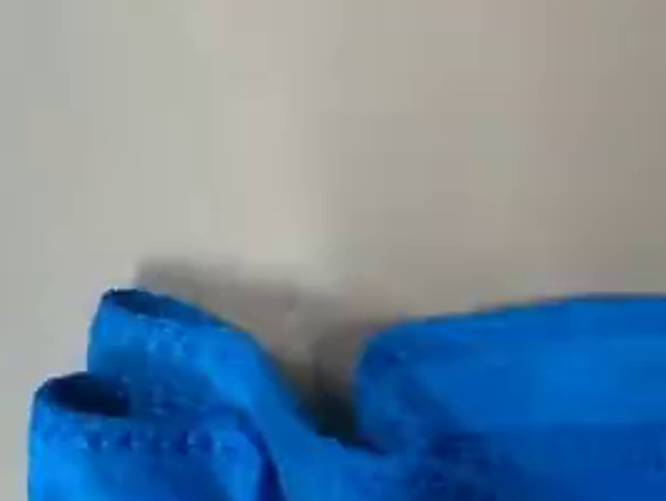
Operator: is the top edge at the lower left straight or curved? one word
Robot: curved
Operator: How long would a straight line from the dishcloth seen at 589,459 to the spot at pixel 290,105 be?
Robot: approximately 71 mm
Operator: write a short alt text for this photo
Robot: crumpled blue cloth in front of a pale, plain background.
Operator: The spot at pixel 155,145 is how far from the spot at pixel 190,295?
Robot: approximately 25 mm
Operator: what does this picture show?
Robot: a blurry close-up of bright blue fabric with folds and stitching along the bottom, against a plain greyish-beige surface.
Operator: Report the depth value at the spot at pixel 190,295.
Robot: approximately 162 mm
